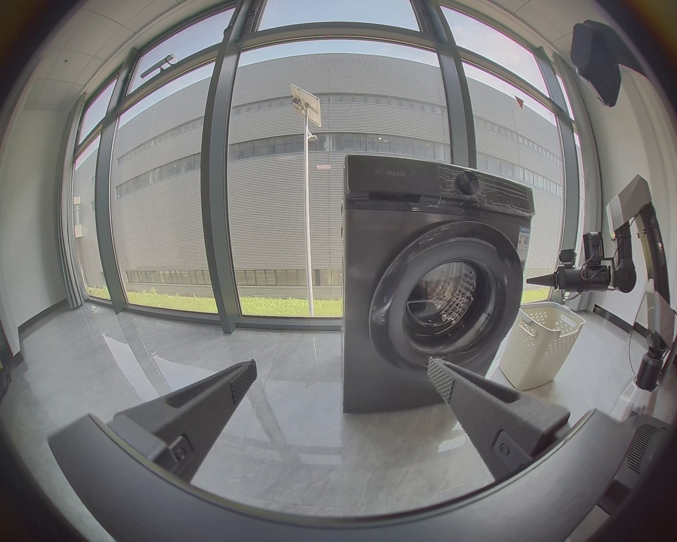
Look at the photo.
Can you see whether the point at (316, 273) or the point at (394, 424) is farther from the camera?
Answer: the point at (316, 273)
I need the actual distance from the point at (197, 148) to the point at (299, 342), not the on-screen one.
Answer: 1385 mm
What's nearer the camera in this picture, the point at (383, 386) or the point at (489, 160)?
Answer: the point at (383, 386)
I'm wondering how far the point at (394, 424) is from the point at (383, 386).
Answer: 191 mm
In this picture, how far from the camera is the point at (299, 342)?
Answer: 1027 mm
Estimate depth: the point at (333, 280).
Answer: 1122 mm
